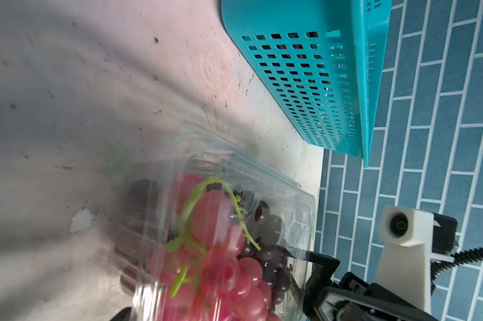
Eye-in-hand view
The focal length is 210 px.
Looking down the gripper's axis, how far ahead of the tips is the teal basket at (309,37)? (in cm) Ignoring sideways offset, the teal basket is ahead of the fingertips along the approach axis by 10.6 centimeters.
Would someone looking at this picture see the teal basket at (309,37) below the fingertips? No.
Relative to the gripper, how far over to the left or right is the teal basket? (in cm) The side offset from the fingertips to the teal basket works out to 4.7 centimeters right.
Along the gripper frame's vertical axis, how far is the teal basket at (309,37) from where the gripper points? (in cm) The up/down offset of the teal basket at (309,37) from the tool axis, in the end effector's frame, is 11.0 centimeters up.
